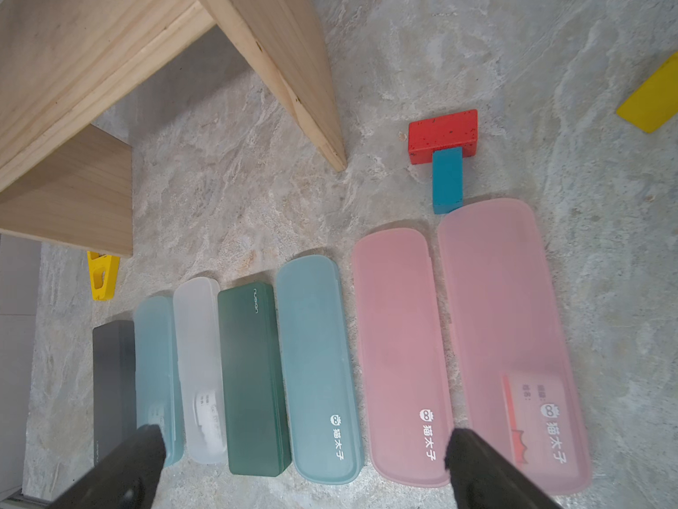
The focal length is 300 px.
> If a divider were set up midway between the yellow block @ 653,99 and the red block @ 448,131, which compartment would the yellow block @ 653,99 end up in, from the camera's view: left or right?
right
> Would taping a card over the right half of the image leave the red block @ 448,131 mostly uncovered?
no
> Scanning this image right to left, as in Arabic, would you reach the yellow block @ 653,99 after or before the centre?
before
